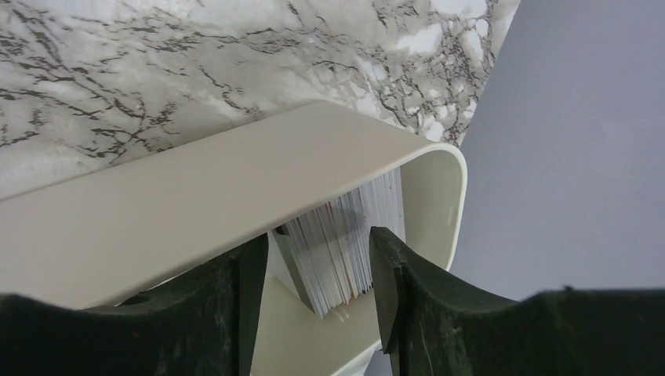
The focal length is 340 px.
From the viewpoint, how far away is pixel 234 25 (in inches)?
5.60

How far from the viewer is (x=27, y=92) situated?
11.3 cm

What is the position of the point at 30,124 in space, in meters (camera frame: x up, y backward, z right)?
(0.023, -0.117, -0.106)

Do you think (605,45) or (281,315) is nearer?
(281,315)

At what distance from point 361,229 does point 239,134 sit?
2.80 inches

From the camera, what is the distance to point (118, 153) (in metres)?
0.137

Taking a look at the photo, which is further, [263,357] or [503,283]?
[503,283]

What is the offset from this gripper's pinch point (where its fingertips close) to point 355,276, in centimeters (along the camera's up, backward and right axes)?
(-2.6, -2.6, 1.7)

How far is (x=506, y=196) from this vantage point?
295 mm

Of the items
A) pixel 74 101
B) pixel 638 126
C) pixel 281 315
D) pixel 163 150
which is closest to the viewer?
pixel 74 101

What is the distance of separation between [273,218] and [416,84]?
0.163 meters

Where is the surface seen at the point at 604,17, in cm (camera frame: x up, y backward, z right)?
(12.3, -23.9, 19.1)

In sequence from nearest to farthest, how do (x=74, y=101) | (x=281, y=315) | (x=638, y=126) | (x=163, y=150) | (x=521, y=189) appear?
(x=74, y=101) → (x=163, y=150) → (x=281, y=315) → (x=638, y=126) → (x=521, y=189)

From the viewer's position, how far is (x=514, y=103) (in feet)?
0.937

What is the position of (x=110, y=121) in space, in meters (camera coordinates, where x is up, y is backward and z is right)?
(0.027, -0.131, -0.087)

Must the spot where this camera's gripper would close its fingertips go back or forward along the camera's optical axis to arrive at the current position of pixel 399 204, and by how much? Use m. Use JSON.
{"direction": "forward", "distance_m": 0.019}

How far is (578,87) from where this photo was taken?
0.253 meters

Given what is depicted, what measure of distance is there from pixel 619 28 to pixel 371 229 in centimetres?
23.7

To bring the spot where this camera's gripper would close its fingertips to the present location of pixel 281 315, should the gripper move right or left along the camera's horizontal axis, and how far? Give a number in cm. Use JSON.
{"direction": "left", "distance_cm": 2.2}

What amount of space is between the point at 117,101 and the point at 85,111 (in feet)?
0.036

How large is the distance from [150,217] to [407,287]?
0.262 ft

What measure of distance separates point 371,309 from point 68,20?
174mm

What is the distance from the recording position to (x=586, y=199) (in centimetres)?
25.2

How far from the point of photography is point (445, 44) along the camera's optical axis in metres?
0.223

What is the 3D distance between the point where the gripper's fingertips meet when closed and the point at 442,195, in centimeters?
6.1

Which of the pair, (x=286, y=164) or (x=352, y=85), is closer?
(x=286, y=164)

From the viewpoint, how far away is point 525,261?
0.287m
